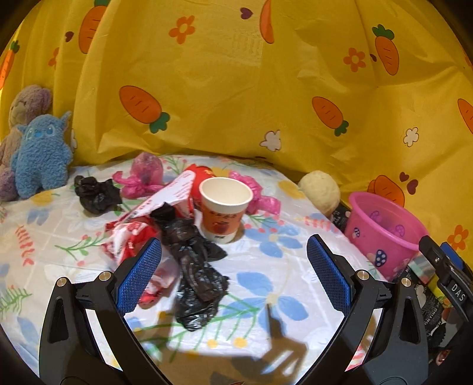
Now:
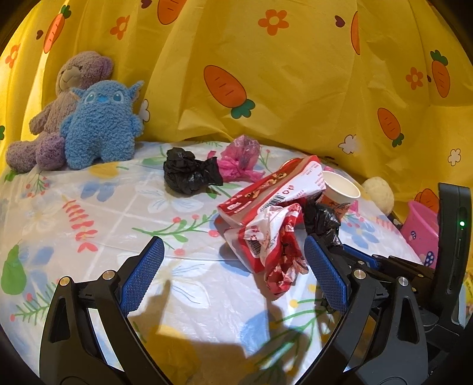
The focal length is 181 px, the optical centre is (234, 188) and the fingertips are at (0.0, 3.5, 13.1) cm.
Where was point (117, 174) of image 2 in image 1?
[51, 201]
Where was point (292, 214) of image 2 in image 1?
[132, 232]
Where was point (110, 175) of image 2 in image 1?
[46, 202]
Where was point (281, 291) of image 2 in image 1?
[143, 301]
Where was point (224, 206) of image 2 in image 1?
[113, 223]
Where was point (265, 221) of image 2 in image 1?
[112, 237]
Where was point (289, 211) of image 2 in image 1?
[128, 227]
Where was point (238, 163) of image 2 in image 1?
[140, 179]
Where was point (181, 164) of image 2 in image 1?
[82, 190]
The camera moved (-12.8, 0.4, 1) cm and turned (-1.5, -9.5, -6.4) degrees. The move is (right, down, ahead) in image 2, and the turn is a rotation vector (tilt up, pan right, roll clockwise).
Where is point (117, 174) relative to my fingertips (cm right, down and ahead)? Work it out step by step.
Same point in image 1: (51, 201)
Lens distortion: too large to triangulate
Depth ≈ 27.5 cm
Right of the camera ≈ -21.0 cm
Down from the camera ≈ -2.5 cm
From the fingertips = (right, down, depth) - fingertips = (-21.0, -2.5, 27.5) - (0.0, 3.5, 13.1) = (-21.0, -6.0, 14.4) cm
Is that point where the fingertips would close? no
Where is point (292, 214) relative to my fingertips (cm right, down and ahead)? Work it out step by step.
Same point in image 1: (132, 232)
Lens distortion: too large to triangulate
Depth ≈ 15.2 cm
Right of the camera ≈ 5.1 cm
Down from the camera ≈ 2.3 cm
From the fingertips = (right, down, depth) - fingertips = (5.1, 2.3, 15.2) - (0.0, 3.5, 13.1) = (5.1, -1.2, 2.1) cm
Is that point where the fingertips would close? no
